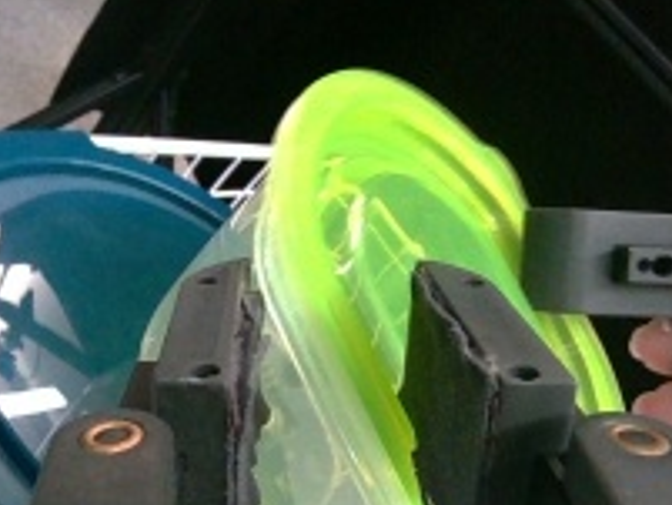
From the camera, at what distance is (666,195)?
3.611 feet

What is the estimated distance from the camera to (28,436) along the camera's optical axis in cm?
13.4

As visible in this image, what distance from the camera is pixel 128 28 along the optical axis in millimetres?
1445

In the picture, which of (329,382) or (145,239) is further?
(145,239)

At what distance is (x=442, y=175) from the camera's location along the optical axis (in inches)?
6.70

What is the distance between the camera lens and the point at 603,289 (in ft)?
0.56

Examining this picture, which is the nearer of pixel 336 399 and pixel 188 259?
pixel 336 399

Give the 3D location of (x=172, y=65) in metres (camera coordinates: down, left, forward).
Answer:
(-0.362, 0.320, 1.410)

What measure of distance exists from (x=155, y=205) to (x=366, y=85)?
3.73 inches

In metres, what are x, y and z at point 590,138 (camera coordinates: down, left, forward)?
(-0.170, -0.382, 1.158)

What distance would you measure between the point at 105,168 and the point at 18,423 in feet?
0.29

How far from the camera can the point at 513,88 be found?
1.22 metres

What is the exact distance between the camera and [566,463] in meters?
0.07

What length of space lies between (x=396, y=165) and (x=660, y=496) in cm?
11.0

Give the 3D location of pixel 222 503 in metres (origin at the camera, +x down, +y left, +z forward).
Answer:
(0.028, 0.013, 0.077)

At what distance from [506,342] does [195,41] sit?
1.42 metres

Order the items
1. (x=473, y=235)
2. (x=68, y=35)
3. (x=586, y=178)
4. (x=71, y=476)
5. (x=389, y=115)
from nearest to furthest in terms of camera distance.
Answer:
(x=71, y=476) < (x=389, y=115) < (x=473, y=235) < (x=586, y=178) < (x=68, y=35)

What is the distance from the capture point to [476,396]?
77mm

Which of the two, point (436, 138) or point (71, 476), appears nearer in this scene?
point (71, 476)

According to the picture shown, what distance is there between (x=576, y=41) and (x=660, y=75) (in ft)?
0.44

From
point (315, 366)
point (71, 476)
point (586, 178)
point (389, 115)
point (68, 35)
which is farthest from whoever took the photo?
point (68, 35)

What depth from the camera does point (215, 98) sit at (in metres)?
1.53

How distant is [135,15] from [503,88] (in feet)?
2.38
